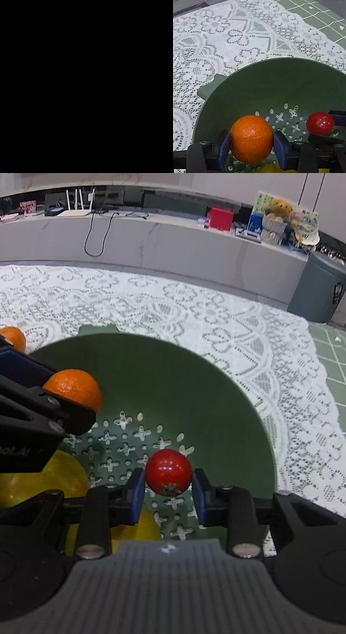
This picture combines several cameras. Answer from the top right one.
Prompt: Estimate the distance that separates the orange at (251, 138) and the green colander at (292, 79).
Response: 10.9 centimetres

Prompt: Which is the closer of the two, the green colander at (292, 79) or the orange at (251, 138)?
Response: the orange

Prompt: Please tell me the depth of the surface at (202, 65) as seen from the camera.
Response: 30.9 centimetres

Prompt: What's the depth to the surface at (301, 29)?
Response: 38.6 centimetres

